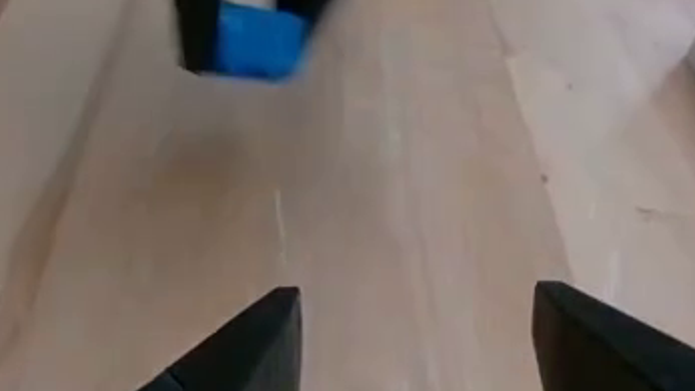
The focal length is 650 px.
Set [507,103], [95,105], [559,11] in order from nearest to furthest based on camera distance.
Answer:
[95,105] < [507,103] < [559,11]

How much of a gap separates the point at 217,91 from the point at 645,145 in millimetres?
223

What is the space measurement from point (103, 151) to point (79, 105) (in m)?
0.02

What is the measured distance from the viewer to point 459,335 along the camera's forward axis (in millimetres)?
218

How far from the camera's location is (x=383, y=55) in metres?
0.32

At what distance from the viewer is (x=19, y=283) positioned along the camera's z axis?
0.594ft

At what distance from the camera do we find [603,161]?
1.038 feet

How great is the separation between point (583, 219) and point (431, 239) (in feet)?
0.26

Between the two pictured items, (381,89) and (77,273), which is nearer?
(77,273)

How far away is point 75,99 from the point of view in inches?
9.21

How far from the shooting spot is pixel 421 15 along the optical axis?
1.172 feet

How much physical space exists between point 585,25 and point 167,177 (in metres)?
0.30

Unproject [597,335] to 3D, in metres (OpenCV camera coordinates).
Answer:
(0.032, 0.018, 0.084)

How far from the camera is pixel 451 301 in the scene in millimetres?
227

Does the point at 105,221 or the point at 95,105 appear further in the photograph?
the point at 95,105

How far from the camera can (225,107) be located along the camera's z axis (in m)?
0.26

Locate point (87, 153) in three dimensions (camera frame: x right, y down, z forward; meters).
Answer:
(-0.088, -0.014, 0.219)

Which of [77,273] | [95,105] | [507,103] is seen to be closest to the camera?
[77,273]

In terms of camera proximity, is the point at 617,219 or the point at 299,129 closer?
the point at 299,129

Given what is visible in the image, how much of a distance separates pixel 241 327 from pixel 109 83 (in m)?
0.18

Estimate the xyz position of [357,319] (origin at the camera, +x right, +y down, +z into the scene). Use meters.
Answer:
(0.003, 0.040, 0.209)

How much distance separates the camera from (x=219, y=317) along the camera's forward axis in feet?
0.64
